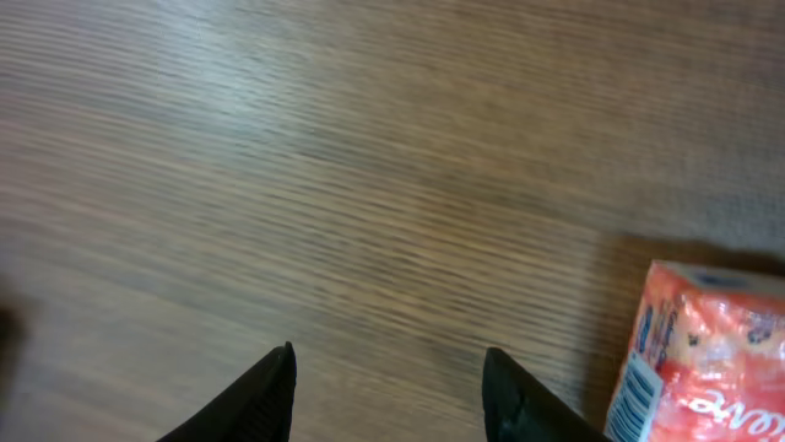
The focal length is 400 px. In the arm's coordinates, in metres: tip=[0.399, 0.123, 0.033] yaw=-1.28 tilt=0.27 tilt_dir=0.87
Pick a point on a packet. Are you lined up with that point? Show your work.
Packet: at (702, 379)
Going straight down, the gripper lands at: (407, 296)
Gap right in the image: about 0.076 m
Gap up in the image: about -0.004 m
Image right, in the arm's axes = (cos(yaw), sin(yaw)) = (cos(-1.28), sin(-1.28)) = (0.287, -0.958)
Image up, in the arm's axes = (-sin(yaw), cos(yaw)) = (0.958, 0.287)
Move = gap right * image right + gap up * image up = 0.076 * (0.287, -0.958) + (-0.004) * (0.958, 0.287) = (0.018, -0.074) m
Target = tip + move = (0.399, 0.123) + (0.018, -0.074) = (0.417, 0.049) m
Distance to move = sqrt(0.018^2 + (-0.074)^2) = 0.076 m
Lined up (within 0.02 m)? 0.076 >= 0.02, so no
